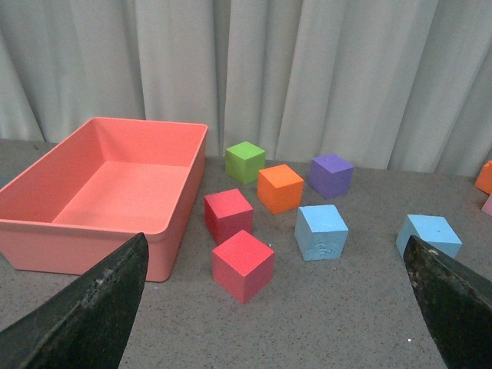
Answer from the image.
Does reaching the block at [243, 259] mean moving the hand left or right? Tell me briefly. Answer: The block at [243, 259] lies to the gripper's left.
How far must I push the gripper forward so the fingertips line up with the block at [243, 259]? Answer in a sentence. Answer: The block at [243, 259] lies ahead of the gripper tips, along the gripper axis, by 214 millimetres.
